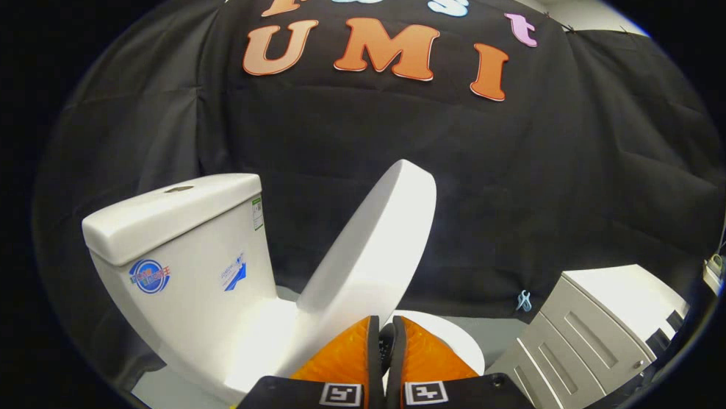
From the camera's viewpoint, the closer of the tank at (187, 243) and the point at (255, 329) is the tank at (187, 243).
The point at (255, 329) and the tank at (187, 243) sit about 0.295 meters from each other.
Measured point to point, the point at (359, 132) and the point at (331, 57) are 0.425 meters apart.
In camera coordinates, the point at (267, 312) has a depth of 0.486 meters.
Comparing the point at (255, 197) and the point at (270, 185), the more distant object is the point at (270, 185).
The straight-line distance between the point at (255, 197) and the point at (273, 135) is 0.608 meters.
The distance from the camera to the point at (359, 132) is 0.929 meters.
